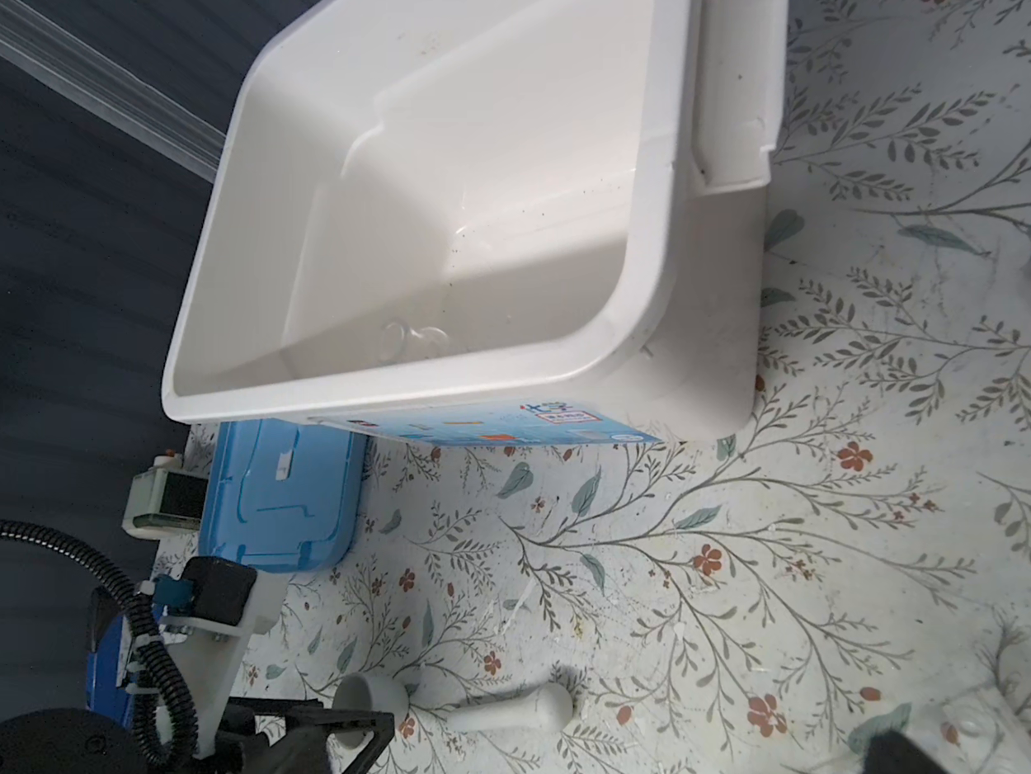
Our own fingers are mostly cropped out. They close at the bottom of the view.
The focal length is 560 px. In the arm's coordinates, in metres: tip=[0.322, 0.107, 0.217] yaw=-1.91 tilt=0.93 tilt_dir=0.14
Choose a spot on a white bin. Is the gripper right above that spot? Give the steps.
White bin: at (479, 267)
Going straight down, the gripper lands at: (818, 687)
Gap right in the picture ~ -0.229 m
Gap up in the picture ~ 0.298 m
Picture right, in the arm's axes = (cos(yaw), sin(yaw)) = (cos(-1.91), sin(-1.91)) = (-0.333, -0.943)
Picture up, in the arm's axes = (-sin(yaw), cos(yaw)) = (0.943, -0.333)
Move = gap right * picture right + gap up * picture up = -0.229 * (-0.333, -0.943) + 0.298 * (0.943, -0.333) = (0.357, 0.117) m
Target = tip + move = (0.322, 0.107) + (0.357, 0.117) = (0.679, 0.224) m
Distance to move = sqrt(0.357**2 + 0.117**2) = 0.376 m
Lined up (within 0.02 m)? 0.376 >= 0.02, so no
